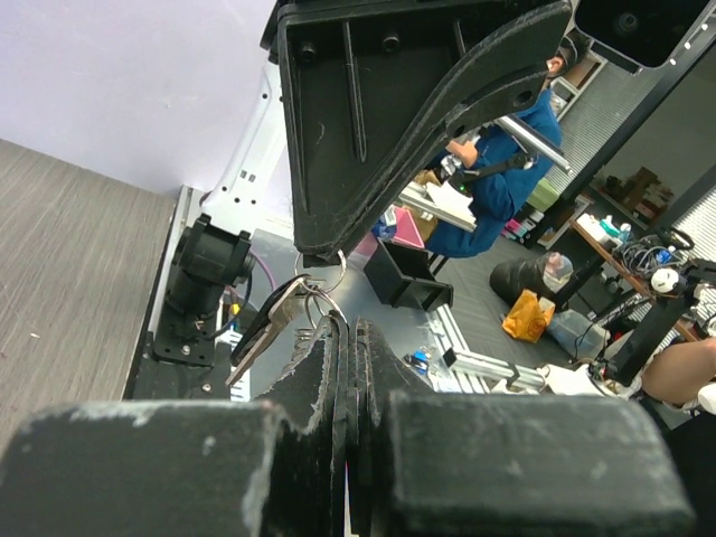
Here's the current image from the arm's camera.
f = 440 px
Looking through the camera, point column 304, row 165 is about 6 inches away.
For point column 375, row 126 versus point column 6, row 316, closer to the camera is point column 375, row 126.
The distance from the camera to point column 693, row 77 minus the distance to point column 83, row 151 comes out to 124 inches.
Weighing point column 172, row 396 against point column 278, row 257 for camera distance, the nearer is point column 172, row 396.
